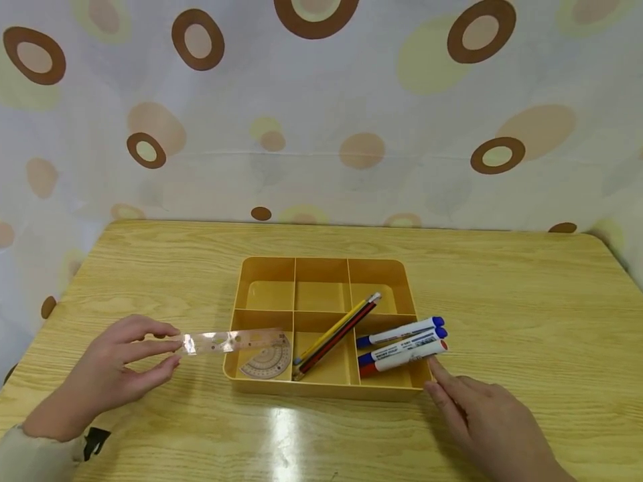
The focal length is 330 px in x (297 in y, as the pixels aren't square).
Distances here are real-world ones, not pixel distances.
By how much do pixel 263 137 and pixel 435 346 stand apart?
42.4cm

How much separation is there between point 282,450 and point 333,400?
3.75 inches

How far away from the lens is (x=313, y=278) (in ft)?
1.93

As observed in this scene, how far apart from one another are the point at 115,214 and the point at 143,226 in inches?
2.57

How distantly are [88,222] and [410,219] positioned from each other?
646mm

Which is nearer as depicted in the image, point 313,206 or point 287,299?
point 287,299

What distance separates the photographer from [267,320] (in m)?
0.54

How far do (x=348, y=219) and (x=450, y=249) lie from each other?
0.658ft

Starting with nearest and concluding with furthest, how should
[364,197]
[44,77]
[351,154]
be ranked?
1. [44,77]
2. [351,154]
3. [364,197]

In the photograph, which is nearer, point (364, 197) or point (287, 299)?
point (287, 299)

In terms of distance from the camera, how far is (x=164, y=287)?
0.58 m

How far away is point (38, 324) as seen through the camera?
49.8cm

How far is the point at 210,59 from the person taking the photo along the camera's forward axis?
43.3cm

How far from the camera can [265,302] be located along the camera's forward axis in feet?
1.84

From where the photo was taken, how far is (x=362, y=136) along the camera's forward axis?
0.55 meters

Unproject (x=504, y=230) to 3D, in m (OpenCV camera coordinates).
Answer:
(0.357, -0.023, 0.717)

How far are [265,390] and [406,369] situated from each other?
0.673 ft

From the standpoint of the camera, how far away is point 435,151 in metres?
0.58

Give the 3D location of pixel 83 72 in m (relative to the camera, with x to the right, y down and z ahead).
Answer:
(-0.334, -0.265, 0.427)

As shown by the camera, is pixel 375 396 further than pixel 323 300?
No

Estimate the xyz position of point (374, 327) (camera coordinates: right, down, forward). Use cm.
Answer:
(7.4, 13.7, 48.6)

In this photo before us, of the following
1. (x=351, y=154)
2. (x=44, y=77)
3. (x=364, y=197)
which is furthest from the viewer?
(x=364, y=197)

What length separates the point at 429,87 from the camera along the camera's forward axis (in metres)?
0.49
